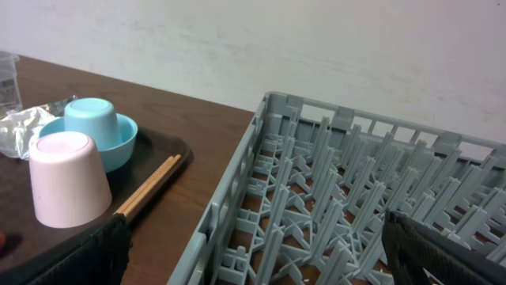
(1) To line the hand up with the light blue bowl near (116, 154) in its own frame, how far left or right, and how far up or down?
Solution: 17.9 cm left and 8.6 cm down
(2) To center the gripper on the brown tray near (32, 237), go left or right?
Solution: Left
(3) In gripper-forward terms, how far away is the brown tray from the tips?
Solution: 11.8 cm
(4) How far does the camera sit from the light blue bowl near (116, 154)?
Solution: 33.9 cm
